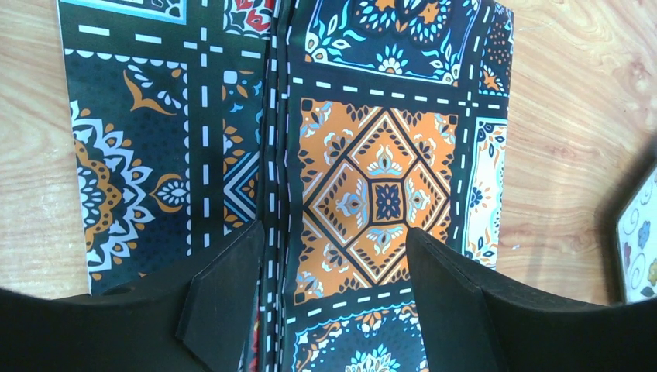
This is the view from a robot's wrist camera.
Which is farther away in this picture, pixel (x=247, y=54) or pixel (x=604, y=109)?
pixel (x=604, y=109)
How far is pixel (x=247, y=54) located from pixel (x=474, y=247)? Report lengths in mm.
about 183 mm
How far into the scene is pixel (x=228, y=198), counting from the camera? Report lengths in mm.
about 147 mm
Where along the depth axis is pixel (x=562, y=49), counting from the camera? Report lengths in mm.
about 271 mm
